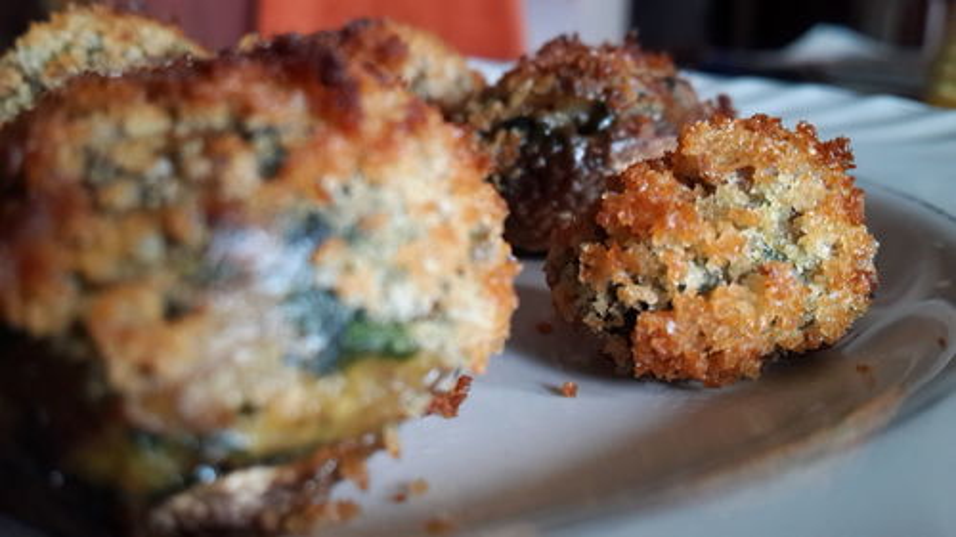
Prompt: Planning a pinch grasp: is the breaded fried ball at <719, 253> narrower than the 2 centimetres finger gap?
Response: No

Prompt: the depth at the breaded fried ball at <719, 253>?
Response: I'd say 20.9 centimetres.

